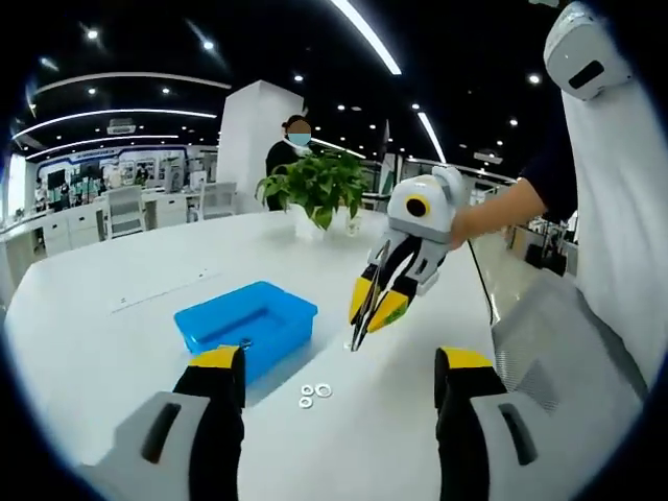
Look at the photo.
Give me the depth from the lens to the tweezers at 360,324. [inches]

~8.0 inches

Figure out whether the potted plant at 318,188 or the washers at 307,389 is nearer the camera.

the washers

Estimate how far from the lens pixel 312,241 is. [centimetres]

~80.1 centimetres

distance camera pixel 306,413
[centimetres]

~18.3 centimetres

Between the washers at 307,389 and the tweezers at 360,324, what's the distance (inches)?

~4.2 inches

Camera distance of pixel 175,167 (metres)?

~2.474 metres

